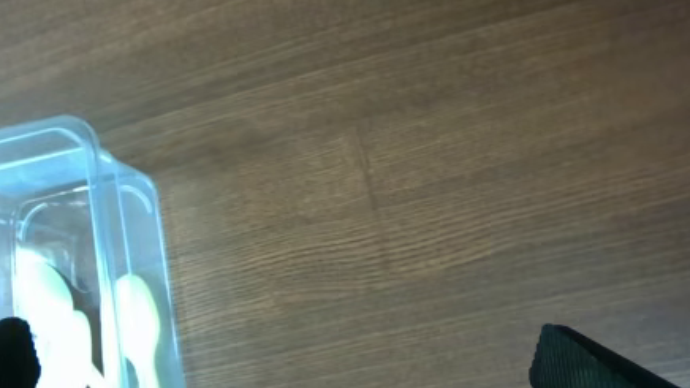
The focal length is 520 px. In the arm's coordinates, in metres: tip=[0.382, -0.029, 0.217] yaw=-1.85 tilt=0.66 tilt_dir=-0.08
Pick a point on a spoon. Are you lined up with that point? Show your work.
Spoon: at (138, 309)
Going straight down, the gripper lands at: (339, 295)
Offset right in the image ≈ -0.131 m
Offset up in the image ≈ -0.012 m
Image right, in the arm's axes = (cos(yaw), sin(yaw)) = (cos(-1.85), sin(-1.85)) = (-0.276, -0.961)
Image up, in the arm's axes = (-sin(yaw), cos(yaw)) = (0.961, -0.276)
Move = offset right · image right + offset up · image up = -0.131 · (-0.276, -0.961) + (-0.012) · (0.961, -0.276) = (0.025, 0.129) m
Goal = tip + move = (0.382, -0.029) + (0.025, 0.129) = (0.407, 0.100) m
Length of the move = √(0.025² + 0.129²) = 0.131 m
Lined up (within 0.02 m)? 0.131 ≥ 0.02, so no
